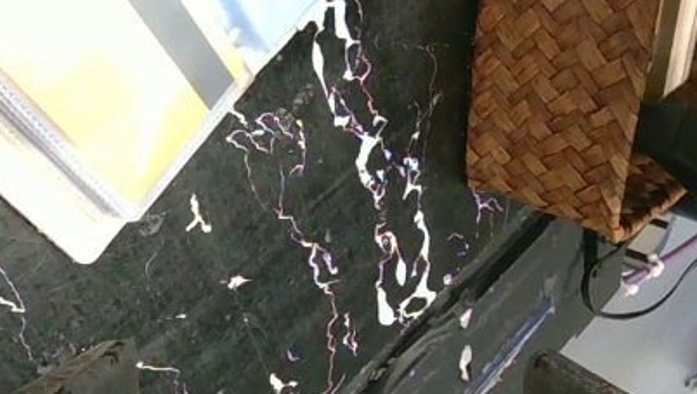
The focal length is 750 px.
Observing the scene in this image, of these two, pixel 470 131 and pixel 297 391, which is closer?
pixel 297 391

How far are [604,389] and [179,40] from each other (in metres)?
0.15

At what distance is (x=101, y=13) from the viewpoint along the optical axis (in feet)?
0.65

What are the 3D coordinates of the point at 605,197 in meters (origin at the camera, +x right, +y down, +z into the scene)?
(0.103, 0.000, 0.303)

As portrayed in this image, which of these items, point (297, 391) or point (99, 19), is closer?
point (99, 19)

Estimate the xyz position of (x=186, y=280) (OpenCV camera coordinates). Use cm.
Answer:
(-5.5, 2.8, 25.2)

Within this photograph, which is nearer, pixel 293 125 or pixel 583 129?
pixel 293 125

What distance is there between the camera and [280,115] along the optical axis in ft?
0.86

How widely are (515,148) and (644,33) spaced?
0.07 m

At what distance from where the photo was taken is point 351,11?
27.1 cm

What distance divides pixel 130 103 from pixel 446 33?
151 millimetres

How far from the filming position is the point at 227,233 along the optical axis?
26.0cm

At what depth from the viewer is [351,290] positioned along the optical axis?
1.058 feet

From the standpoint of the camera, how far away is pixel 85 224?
0.21 metres

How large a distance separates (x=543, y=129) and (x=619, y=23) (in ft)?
0.18

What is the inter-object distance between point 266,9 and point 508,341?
0.30 m

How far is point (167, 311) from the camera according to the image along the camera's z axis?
0.819ft

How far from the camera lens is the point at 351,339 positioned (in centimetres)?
33.5

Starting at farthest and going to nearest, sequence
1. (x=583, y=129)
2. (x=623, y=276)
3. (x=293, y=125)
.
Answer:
(x=623, y=276), (x=583, y=129), (x=293, y=125)

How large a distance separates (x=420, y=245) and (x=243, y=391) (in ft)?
0.36

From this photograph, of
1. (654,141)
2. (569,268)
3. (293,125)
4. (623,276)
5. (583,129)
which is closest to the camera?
(293,125)

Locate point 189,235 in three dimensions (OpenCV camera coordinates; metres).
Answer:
(-0.053, 0.013, 0.248)

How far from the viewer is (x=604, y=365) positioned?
0.61 metres
